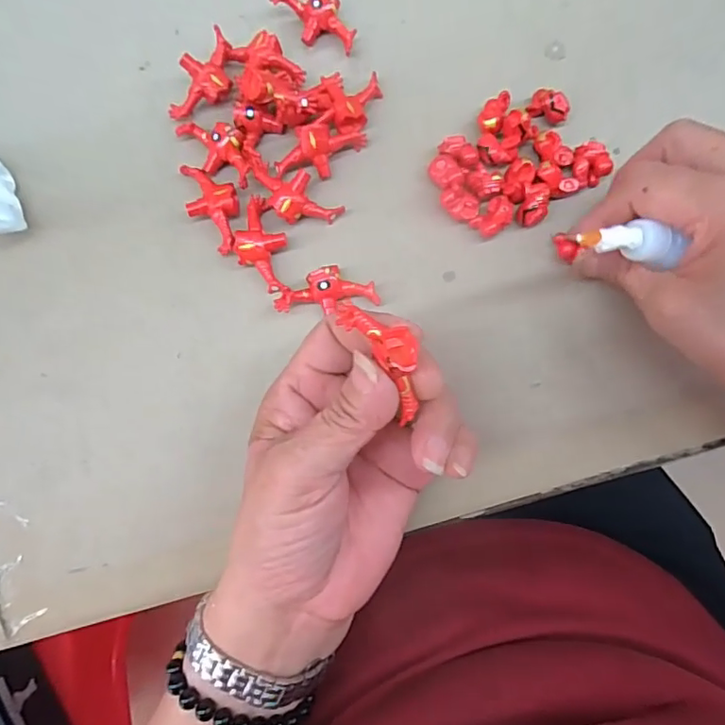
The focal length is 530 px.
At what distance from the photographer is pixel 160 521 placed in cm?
26.2

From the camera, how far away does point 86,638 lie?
506mm

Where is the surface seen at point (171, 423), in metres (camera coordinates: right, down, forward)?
(-0.095, 0.030, 0.264)

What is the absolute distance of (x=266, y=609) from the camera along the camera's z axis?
8.14 inches

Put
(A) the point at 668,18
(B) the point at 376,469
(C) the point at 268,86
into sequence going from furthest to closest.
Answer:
(A) the point at 668,18
(C) the point at 268,86
(B) the point at 376,469

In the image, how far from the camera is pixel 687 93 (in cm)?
27.8

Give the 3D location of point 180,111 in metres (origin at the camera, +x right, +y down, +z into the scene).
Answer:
(-0.094, -0.130, 0.276)

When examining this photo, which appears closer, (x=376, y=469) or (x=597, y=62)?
(x=376, y=469)

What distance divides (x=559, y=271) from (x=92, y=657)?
54.4 cm

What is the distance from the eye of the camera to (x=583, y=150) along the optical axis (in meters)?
0.26

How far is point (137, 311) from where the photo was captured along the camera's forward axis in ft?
0.89

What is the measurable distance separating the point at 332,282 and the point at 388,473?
0.313 feet

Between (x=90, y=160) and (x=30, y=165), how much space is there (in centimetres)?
3.1

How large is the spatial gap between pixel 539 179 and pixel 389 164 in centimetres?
7.6

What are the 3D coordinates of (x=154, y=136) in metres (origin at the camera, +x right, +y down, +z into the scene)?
(-0.110, -0.119, 0.281)

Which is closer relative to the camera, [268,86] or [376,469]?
[376,469]

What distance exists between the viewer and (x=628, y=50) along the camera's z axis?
0.28 metres

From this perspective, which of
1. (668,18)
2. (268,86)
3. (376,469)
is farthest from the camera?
(668,18)

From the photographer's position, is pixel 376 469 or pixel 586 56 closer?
pixel 376 469

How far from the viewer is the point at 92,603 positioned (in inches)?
10.29

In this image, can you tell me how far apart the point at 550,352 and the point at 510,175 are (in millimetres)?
90

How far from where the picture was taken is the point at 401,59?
0.937 feet

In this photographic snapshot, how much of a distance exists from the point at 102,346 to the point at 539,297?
0.22 meters
